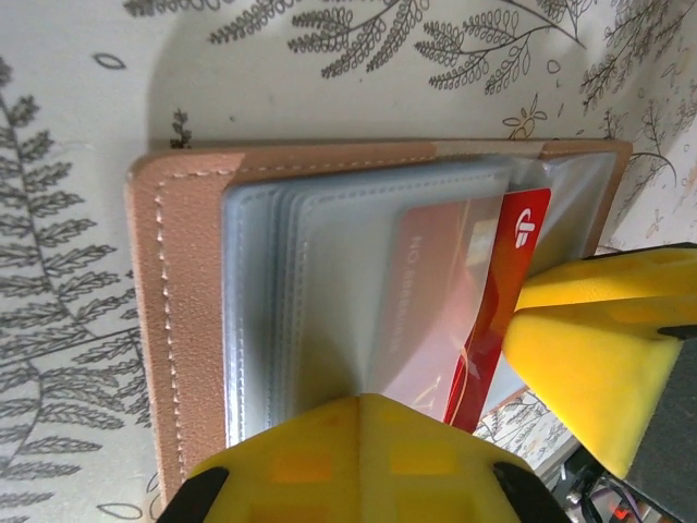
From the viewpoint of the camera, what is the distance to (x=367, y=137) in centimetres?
8.1

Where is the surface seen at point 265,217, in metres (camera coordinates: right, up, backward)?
(-0.013, 0.007, -0.065)

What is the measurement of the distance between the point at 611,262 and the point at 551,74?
0.07 m

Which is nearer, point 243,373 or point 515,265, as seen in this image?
point 243,373

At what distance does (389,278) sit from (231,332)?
0.03 meters

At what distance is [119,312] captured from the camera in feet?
0.21

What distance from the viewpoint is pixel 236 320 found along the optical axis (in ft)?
0.23

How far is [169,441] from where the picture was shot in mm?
77

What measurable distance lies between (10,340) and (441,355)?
8.7 centimetres

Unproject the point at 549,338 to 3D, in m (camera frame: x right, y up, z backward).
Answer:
(0.049, -0.019, -0.105)

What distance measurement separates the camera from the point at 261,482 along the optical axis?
0.197 feet

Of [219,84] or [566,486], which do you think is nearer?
[219,84]

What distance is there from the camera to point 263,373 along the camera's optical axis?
3.01 inches

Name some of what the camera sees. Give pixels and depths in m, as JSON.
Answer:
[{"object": "red credit card", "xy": [496, 306], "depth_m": 0.113}]

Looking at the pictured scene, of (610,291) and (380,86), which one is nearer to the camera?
(380,86)

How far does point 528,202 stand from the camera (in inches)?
4.00

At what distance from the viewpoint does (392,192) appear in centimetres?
7.6

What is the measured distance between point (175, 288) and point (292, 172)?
2.6 centimetres
